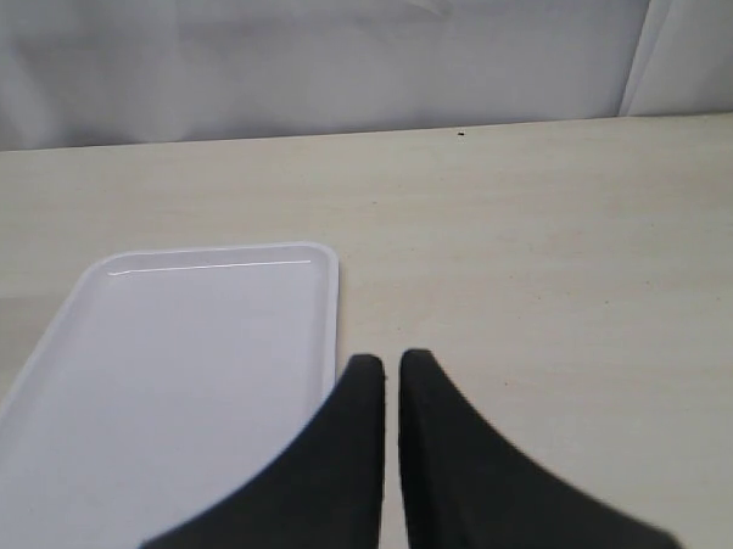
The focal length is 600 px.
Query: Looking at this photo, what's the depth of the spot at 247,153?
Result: approx. 65.1cm
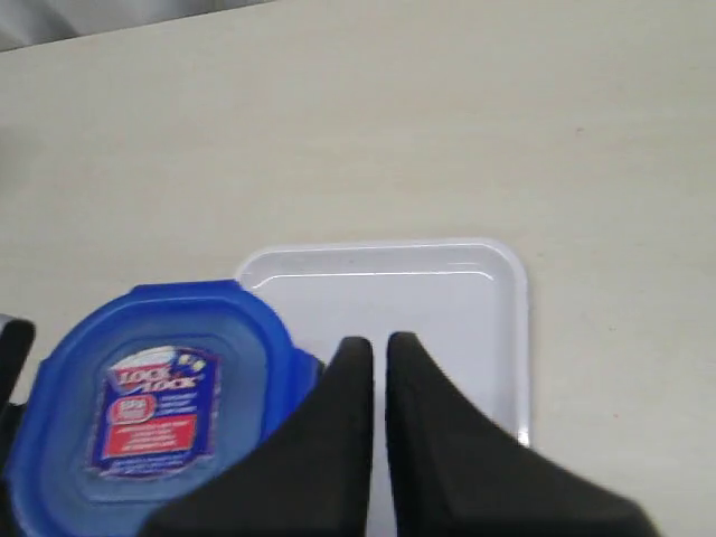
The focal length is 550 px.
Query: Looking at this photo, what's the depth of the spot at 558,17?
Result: approx. 39.2cm
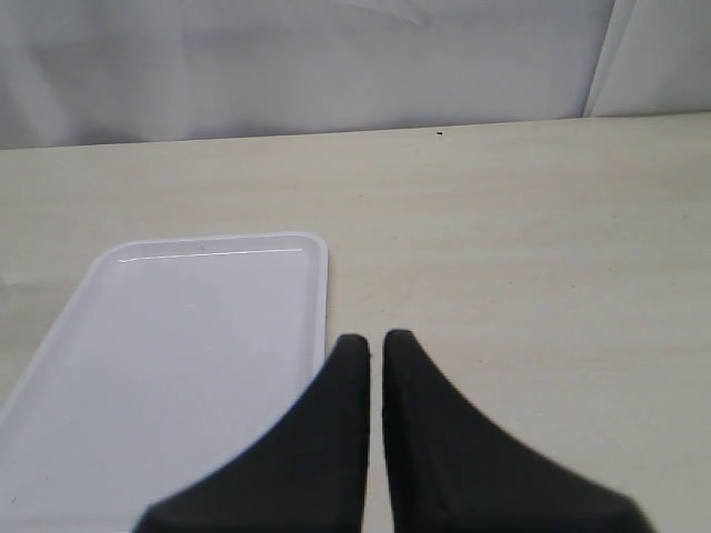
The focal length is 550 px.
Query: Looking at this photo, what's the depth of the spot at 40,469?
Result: approx. 32.1cm
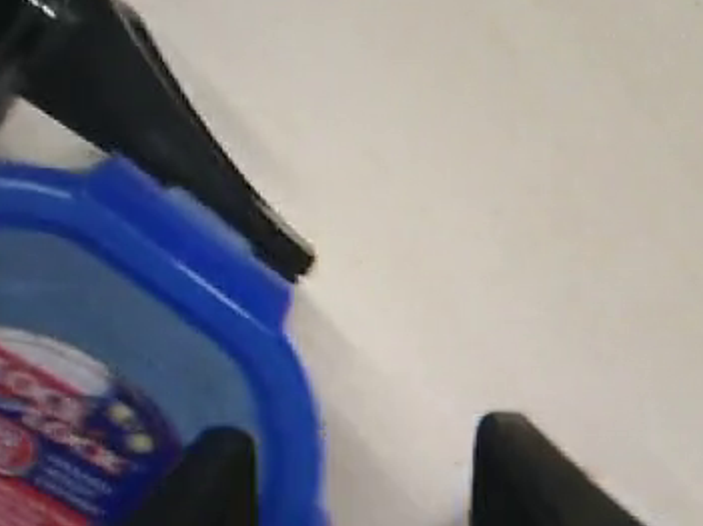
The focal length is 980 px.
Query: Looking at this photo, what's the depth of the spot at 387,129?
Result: approx. 32.8cm
